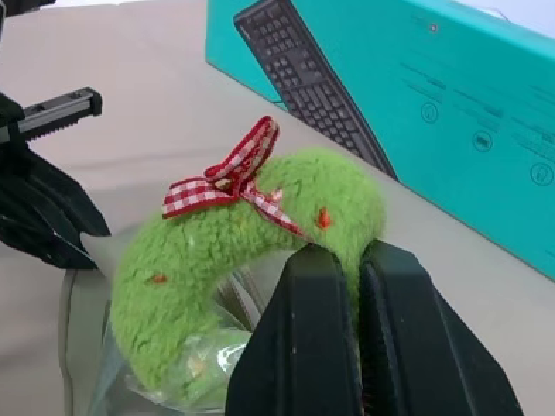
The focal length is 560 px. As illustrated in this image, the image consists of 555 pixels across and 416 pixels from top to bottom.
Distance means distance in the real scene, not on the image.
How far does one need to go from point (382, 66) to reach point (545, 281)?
22.2cm

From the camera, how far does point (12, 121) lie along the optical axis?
228mm

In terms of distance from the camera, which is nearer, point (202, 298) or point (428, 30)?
point (202, 298)

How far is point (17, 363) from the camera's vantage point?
0.327m

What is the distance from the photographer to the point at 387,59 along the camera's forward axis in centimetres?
47.5

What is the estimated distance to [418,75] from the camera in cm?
45.6

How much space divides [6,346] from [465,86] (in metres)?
0.368

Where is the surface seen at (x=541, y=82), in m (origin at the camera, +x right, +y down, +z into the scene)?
(0.185, -0.088, 0.383)

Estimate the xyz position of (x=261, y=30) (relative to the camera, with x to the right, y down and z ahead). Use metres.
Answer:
(-0.016, -0.186, 0.580)

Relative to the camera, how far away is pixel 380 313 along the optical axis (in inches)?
2.92

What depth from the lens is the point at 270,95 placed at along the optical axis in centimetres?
60.7

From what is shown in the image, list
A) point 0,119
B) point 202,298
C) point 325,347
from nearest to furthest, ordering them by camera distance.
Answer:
point 325,347 → point 202,298 → point 0,119

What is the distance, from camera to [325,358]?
66 millimetres

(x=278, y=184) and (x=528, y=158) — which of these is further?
(x=528, y=158)

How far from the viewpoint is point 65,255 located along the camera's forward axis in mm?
216

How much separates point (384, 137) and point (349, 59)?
0.257 ft

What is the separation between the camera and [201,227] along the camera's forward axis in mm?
109

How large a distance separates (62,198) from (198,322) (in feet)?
0.409

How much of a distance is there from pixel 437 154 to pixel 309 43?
16.8cm

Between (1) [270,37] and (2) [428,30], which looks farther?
(1) [270,37]

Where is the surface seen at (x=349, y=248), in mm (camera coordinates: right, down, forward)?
(12, 7, 90)

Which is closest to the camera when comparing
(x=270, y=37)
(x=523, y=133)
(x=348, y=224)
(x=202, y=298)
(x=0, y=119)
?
(x=348, y=224)
